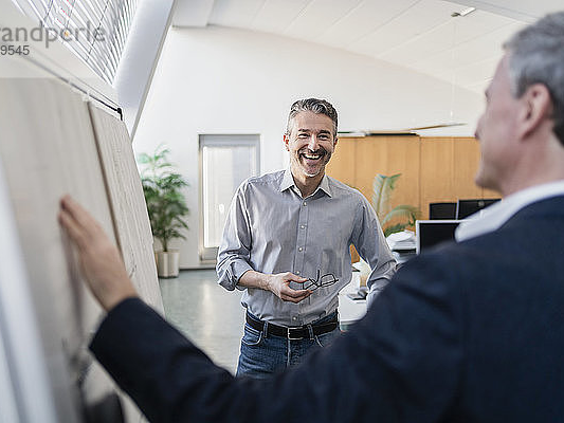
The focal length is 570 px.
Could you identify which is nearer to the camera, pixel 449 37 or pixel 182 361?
pixel 182 361

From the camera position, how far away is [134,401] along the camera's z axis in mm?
746

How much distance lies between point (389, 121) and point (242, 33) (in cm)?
308

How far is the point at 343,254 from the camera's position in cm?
245

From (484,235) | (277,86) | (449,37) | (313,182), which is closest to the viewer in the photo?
(484,235)

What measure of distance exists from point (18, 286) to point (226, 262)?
6.11 feet

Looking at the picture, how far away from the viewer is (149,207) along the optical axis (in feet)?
31.0

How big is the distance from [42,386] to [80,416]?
0.47ft

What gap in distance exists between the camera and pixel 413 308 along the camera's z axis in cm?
67

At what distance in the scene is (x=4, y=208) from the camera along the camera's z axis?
0.52 m

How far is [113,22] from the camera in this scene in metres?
2.43

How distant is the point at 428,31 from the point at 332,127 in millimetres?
6521

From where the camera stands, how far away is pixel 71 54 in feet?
3.10

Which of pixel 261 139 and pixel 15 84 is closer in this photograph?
pixel 15 84

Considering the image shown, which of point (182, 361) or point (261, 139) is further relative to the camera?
point (261, 139)

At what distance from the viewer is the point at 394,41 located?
356 inches

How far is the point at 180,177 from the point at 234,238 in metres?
7.61

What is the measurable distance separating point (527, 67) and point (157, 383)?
2.10ft

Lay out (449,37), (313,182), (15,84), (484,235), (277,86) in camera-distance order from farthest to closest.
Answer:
1. (277,86)
2. (449,37)
3. (313,182)
4. (484,235)
5. (15,84)

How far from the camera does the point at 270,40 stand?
9.94m

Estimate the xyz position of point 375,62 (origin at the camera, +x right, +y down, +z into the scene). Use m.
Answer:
(1.68, -2.69, 10.32)

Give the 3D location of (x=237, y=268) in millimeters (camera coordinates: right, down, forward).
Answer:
(-182, 232, 2323)

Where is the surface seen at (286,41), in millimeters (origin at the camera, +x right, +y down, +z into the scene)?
(73, -2993, 10004)
